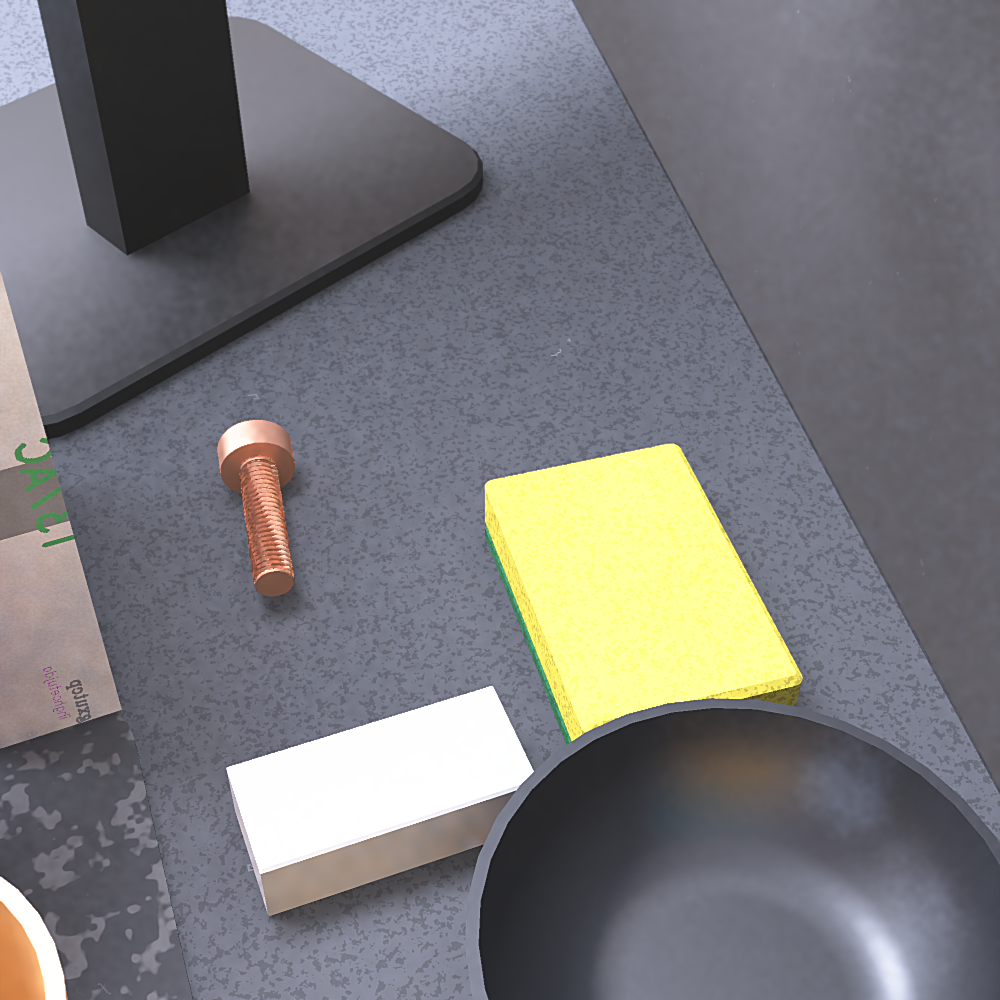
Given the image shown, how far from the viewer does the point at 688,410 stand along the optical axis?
51.6 centimetres

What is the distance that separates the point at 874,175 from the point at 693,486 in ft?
1.206

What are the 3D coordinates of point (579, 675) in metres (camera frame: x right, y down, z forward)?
(0.021, 0.046, 0.410)

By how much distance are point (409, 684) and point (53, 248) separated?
227 mm

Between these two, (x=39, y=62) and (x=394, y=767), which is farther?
(x=39, y=62)

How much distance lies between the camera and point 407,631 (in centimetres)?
45.0

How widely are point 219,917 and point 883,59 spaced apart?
0.530 metres

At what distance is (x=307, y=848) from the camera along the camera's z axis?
37.6 centimetres

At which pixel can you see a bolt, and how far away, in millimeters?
[260, 483], 467 millimeters

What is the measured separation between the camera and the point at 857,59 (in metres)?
0.764

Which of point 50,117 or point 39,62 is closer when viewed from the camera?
point 50,117

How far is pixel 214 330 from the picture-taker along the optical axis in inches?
20.74

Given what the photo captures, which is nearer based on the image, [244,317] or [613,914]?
[613,914]

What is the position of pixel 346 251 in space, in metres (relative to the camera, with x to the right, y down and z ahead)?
(-0.055, -0.088, 0.556)

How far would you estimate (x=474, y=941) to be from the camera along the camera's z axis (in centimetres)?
34.6

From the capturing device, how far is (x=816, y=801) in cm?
39.2

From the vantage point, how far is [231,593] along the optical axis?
18.08 inches

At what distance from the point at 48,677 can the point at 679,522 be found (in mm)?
178
